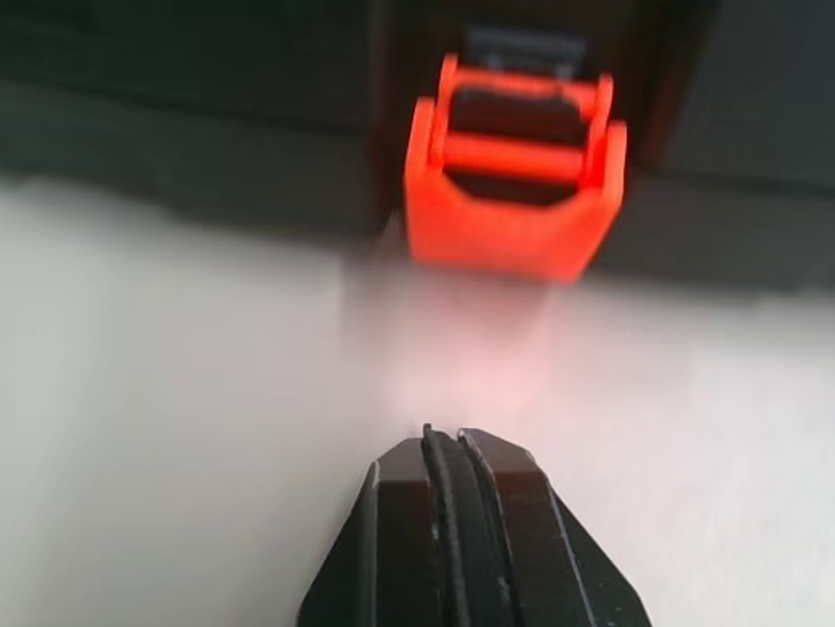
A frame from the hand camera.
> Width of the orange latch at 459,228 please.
2.7 centimetres
